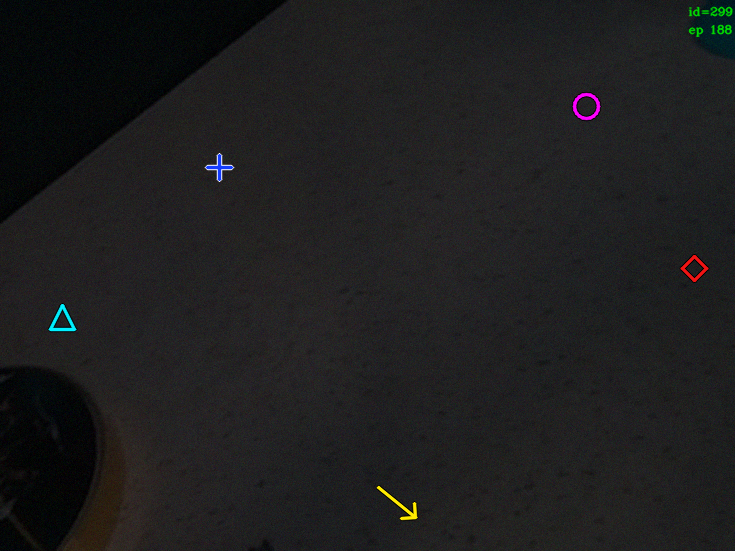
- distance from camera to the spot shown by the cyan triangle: 19.6 inches.
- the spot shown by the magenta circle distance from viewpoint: 19.8 inches.
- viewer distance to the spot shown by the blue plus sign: 22.1 inches.
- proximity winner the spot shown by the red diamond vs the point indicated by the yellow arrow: The point indicated by the yellow arrow.
